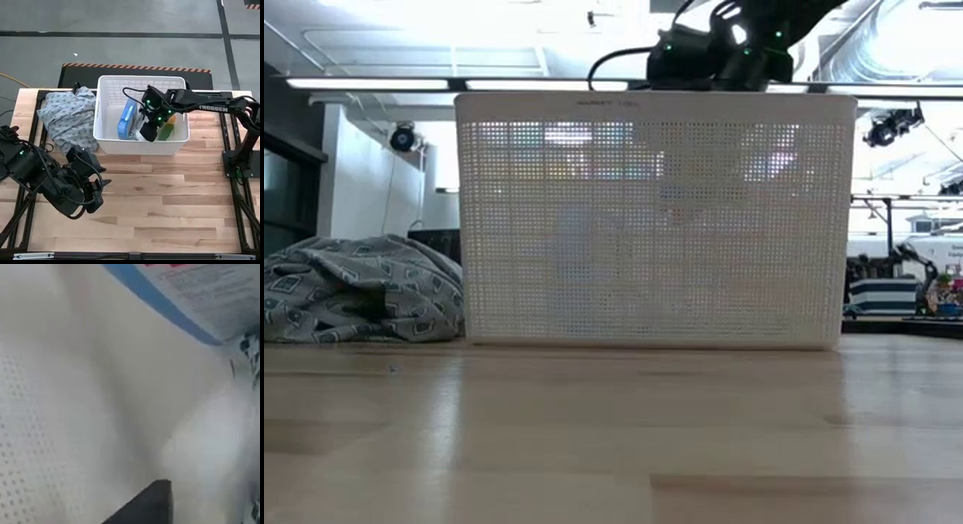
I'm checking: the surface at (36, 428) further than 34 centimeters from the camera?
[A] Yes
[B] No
B
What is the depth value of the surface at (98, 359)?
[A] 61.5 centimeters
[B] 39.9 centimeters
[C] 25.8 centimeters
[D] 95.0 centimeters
C
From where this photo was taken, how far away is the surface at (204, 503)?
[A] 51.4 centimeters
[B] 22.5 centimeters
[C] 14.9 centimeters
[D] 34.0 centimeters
B
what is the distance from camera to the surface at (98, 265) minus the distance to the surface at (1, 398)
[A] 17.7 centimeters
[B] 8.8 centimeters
B
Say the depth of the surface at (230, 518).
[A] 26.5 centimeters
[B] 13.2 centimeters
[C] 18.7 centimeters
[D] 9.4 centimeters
C
